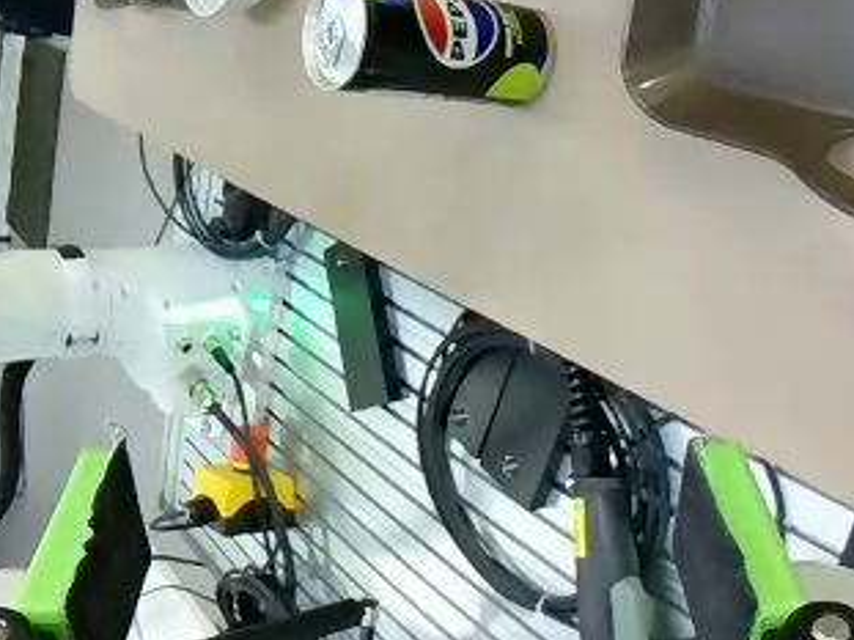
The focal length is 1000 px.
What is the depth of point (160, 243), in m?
1.033
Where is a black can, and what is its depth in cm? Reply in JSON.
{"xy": [372, 37], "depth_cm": 42.7}
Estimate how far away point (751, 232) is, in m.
0.396
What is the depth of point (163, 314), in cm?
97.4
